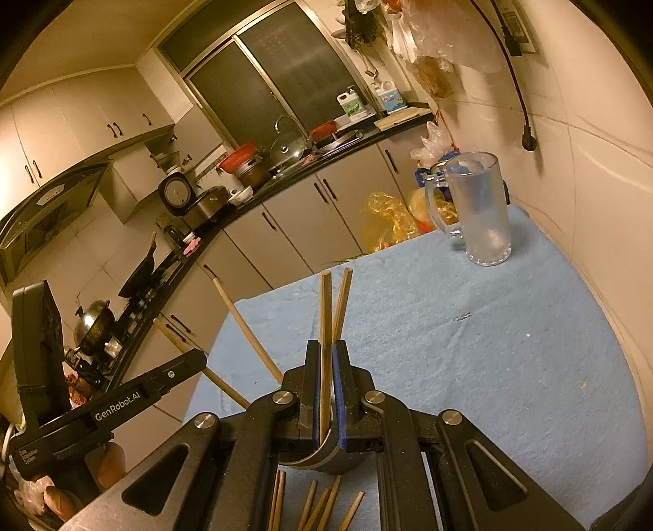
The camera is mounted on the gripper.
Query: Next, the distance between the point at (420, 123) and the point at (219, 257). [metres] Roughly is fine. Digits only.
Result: 1.37
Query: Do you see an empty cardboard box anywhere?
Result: no
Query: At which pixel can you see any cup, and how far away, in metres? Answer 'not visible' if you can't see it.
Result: (327, 460), 0.18m
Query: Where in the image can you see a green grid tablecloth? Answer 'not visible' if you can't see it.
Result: not visible
